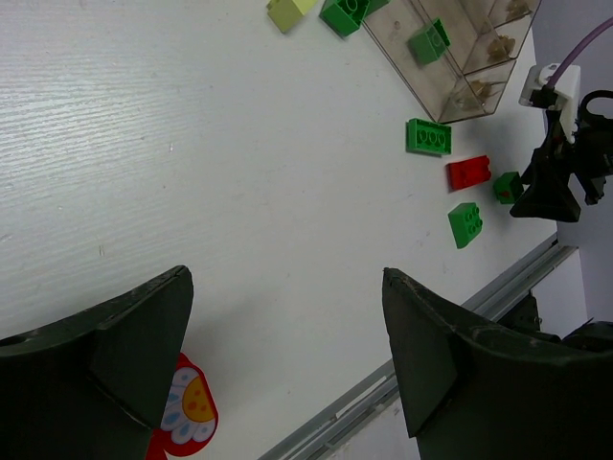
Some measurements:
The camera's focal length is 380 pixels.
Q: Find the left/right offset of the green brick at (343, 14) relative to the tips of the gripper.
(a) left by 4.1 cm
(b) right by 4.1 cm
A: b
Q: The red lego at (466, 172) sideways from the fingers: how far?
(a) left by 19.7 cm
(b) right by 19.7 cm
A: b
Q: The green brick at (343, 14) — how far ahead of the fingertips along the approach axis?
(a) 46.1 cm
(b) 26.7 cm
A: b
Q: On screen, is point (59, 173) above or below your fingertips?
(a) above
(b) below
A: a
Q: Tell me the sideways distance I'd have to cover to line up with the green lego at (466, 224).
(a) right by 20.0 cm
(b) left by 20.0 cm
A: a
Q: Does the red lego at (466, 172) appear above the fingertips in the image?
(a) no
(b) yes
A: b
